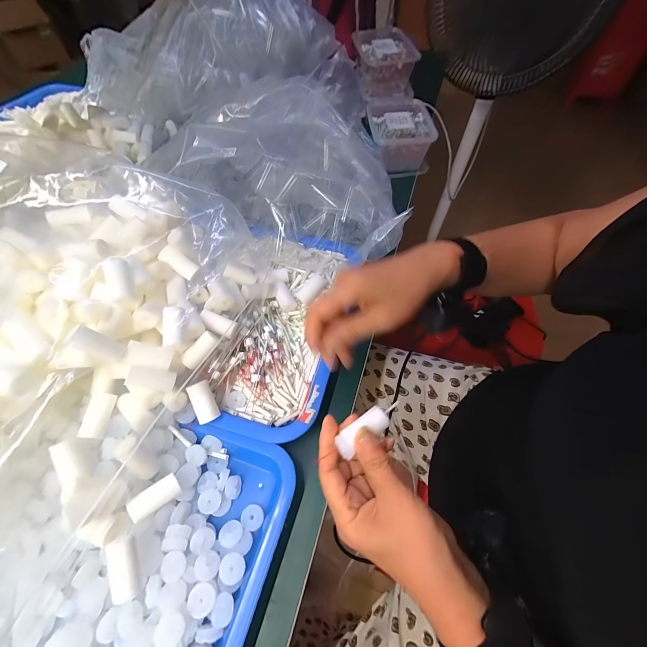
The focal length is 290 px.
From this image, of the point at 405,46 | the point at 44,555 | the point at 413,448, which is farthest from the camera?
the point at 405,46

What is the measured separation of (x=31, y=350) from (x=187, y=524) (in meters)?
0.205

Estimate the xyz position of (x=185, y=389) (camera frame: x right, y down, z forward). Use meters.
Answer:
(-0.139, 0.066, 0.293)

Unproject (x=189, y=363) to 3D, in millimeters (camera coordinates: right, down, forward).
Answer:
(-138, 42, 300)

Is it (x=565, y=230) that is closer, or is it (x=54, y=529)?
(x=54, y=529)

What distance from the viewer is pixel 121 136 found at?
538 mm

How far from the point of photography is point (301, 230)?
439 millimetres

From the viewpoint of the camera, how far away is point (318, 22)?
58.4 centimetres

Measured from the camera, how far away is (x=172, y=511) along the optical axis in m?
0.270

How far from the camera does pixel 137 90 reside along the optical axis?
23.81 inches

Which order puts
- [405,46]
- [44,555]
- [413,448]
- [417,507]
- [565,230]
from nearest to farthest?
1. [417,507]
2. [44,555]
3. [565,230]
4. [413,448]
5. [405,46]

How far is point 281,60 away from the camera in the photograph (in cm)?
63.9

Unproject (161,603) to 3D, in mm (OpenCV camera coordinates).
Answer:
(-131, 226, 235)

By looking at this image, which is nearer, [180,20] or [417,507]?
[417,507]

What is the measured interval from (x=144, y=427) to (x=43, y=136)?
22.55 inches

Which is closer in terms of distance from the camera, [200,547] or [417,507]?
[417,507]

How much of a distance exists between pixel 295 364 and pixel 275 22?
2.279ft

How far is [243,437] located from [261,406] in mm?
37

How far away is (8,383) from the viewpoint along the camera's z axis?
0.727 feet

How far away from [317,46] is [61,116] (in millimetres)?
523

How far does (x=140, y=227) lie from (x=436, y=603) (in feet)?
1.340

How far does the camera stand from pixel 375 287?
25.2 centimetres

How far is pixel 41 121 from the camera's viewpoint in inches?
20.25
